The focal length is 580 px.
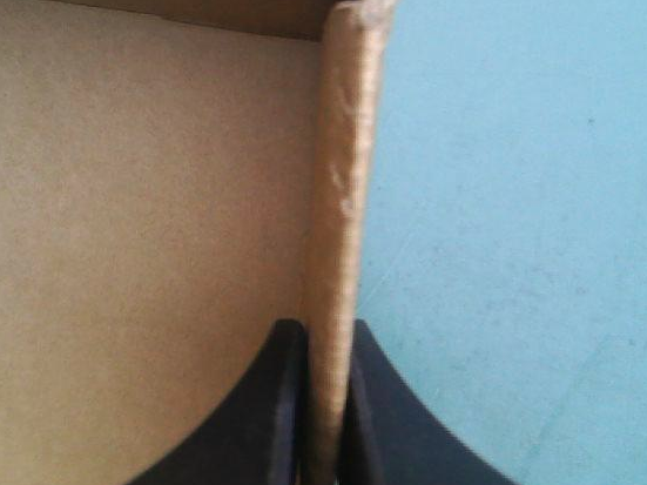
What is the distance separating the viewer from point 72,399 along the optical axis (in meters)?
0.196

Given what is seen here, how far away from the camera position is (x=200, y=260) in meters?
0.186

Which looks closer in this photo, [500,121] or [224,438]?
[224,438]

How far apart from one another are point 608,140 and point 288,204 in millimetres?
132

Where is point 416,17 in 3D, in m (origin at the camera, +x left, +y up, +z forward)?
(-0.037, 0.090, 0.229)

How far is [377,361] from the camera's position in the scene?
10.2 cm

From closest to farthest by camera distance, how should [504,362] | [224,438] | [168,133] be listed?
[224,438] < [168,133] < [504,362]

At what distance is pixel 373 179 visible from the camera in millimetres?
222

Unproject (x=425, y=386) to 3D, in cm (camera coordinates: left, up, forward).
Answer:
(-3.7, -5.3, 21.7)

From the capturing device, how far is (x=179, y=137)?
0.182 m

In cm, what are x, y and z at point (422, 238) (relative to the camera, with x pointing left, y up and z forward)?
(-3.7, 0.1, 22.1)

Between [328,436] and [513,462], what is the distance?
5.66 inches

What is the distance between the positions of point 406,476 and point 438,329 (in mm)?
152

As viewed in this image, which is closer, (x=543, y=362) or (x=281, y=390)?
(x=281, y=390)

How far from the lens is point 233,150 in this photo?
7.19 inches

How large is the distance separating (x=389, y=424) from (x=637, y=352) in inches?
6.86

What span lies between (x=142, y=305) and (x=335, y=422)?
109 millimetres

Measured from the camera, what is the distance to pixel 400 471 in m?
0.071

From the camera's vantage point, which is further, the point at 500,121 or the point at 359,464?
the point at 500,121

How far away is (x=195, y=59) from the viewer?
0.586ft

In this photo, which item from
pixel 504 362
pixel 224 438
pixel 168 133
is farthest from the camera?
pixel 504 362

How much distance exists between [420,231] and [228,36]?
0.100 m

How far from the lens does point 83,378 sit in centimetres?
19.5
